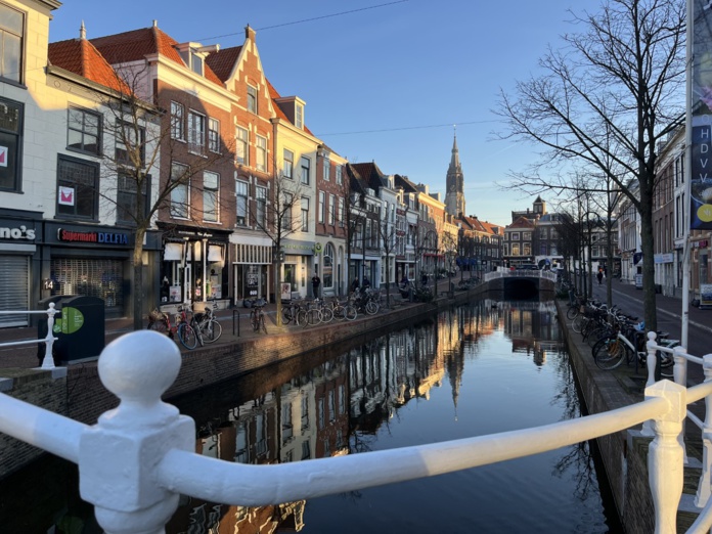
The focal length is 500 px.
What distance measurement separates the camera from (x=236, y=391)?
1264cm

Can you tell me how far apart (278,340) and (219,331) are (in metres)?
2.39

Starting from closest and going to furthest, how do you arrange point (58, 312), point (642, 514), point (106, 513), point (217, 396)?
point (106, 513)
point (642, 514)
point (58, 312)
point (217, 396)

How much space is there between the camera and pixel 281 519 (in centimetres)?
658

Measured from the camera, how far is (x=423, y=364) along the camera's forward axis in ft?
57.3

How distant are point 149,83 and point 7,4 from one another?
6032 millimetres

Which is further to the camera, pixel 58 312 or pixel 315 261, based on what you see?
pixel 315 261

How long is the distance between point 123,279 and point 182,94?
8382 mm

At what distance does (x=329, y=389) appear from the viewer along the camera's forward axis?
13664 millimetres

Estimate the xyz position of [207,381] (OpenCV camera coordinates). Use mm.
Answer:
(-3687, 2826, 12469)

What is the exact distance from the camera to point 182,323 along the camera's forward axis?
42.4 feet

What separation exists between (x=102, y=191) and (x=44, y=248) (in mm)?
2916

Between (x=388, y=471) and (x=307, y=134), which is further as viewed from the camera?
(x=307, y=134)

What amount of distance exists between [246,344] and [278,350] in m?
1.90

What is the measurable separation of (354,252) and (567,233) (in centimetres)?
1594

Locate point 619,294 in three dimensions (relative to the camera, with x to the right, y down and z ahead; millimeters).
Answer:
(19478, 2005, 37219)

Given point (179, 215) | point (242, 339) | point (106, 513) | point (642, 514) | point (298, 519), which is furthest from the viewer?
point (179, 215)

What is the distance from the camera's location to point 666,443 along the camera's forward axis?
1873mm

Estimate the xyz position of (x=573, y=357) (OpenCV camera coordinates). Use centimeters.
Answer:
(711, 296, 1647)

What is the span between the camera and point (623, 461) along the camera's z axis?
5.87 m

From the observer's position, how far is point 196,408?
10969 millimetres

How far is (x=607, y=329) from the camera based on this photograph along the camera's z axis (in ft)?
40.4

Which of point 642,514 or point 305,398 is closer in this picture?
point 642,514
